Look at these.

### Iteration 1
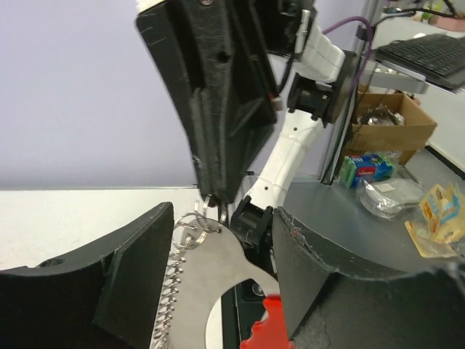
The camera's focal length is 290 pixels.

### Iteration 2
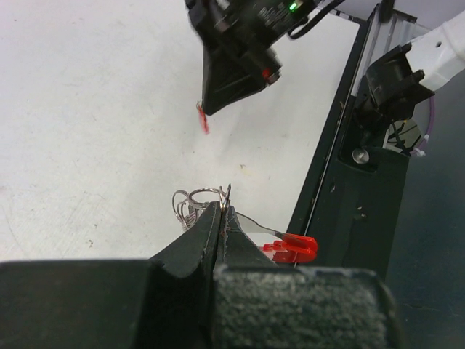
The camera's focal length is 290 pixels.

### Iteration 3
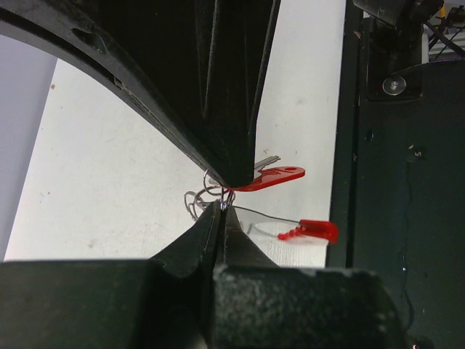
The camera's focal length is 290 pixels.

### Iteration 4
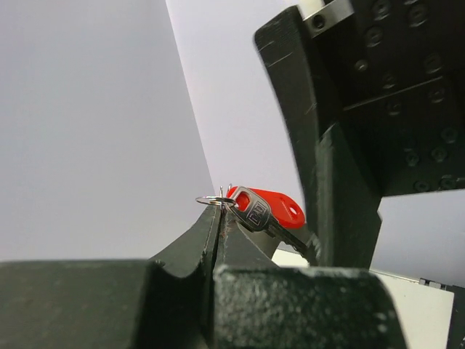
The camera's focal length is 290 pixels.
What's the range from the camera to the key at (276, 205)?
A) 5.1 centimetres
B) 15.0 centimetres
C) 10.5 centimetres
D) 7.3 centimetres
B) 15.0 centimetres
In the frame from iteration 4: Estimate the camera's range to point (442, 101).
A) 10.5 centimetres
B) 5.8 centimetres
A) 10.5 centimetres
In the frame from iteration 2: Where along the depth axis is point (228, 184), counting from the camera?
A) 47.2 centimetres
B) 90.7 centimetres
A) 47.2 centimetres
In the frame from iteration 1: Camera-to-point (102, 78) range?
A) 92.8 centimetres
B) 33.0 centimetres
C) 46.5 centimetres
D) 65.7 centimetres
D) 65.7 centimetres
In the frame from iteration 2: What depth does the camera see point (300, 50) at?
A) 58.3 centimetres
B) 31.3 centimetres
A) 58.3 centimetres
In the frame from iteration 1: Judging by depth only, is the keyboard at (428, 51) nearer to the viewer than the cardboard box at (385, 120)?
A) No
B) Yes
B) Yes
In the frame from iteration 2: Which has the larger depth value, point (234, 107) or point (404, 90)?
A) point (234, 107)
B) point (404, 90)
A) point (234, 107)
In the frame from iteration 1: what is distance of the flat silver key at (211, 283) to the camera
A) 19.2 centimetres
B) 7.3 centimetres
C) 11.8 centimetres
A) 19.2 centimetres
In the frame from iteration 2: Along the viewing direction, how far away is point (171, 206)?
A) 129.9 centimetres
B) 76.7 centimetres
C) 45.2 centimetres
C) 45.2 centimetres
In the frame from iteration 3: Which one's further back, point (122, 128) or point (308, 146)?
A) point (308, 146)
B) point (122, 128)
B) point (122, 128)
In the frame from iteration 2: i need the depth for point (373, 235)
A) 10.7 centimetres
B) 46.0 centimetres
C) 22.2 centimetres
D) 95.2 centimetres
B) 46.0 centimetres
